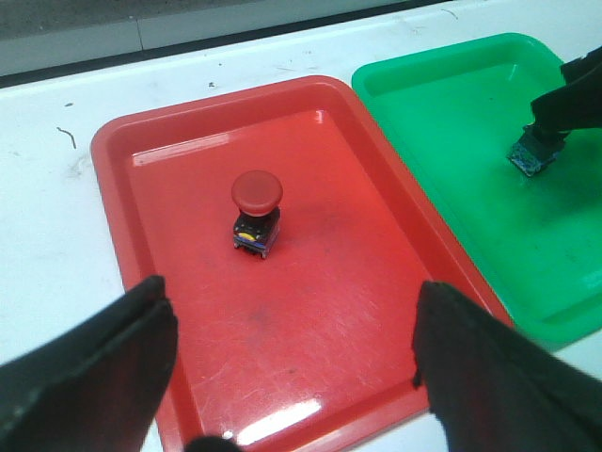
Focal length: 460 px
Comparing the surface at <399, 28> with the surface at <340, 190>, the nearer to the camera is the surface at <340, 190>.
